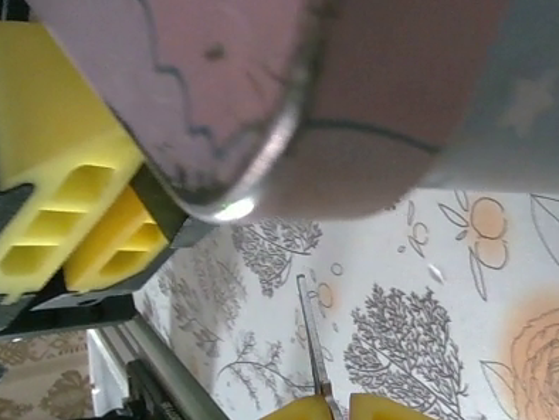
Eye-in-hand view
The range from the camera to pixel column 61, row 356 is 65.2 cm.
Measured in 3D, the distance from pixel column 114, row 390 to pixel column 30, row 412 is 16.4 cm.
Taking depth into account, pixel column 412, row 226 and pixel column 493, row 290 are 3.1 cm apart.
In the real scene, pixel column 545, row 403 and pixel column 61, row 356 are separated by 62.5 cm, point to point.
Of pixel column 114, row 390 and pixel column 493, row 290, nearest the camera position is pixel column 493, row 290.
